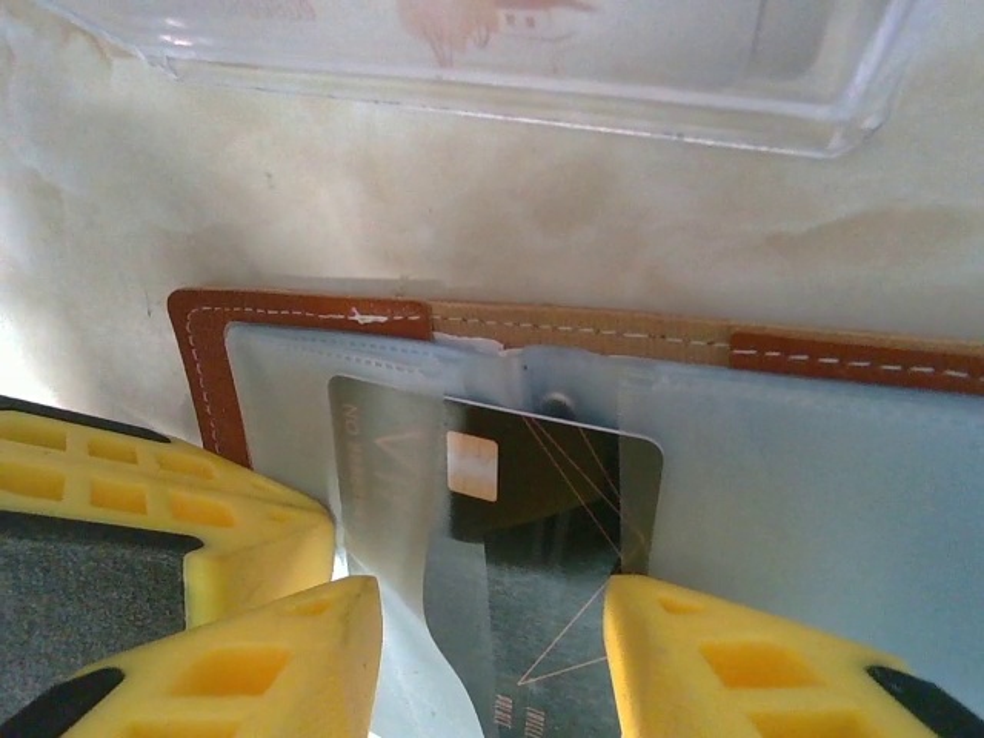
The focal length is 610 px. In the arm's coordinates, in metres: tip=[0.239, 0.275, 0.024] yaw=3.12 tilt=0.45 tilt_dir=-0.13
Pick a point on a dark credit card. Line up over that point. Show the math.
Dark credit card: at (554, 508)
Where the gripper would land: (521, 565)
Offset right in the image: about 0.006 m
Offset up in the image: about 0.013 m
Image right, in the arm's axes = (cos(yaw), sin(yaw)) = (cos(3.12), sin(3.12)) = (-1.000, 0.022)
Image up, in the arm's axes = (-sin(yaw), cos(yaw)) = (-0.022, -1.000)
Move = offset right * image right + offset up * image up = 0.006 * (-1.000, 0.022) + 0.013 * (-0.022, -1.000) = (-0.006, -0.013) m
Target = tip + move = (0.239, 0.275) + (-0.006, -0.013) = (0.233, 0.262) m
Length of the move = sqrt((-0.006)^2 + (-0.013)^2) = 0.014 m
Lined up before the move (within 0.02 m)? 0.014 < 0.02, so yes
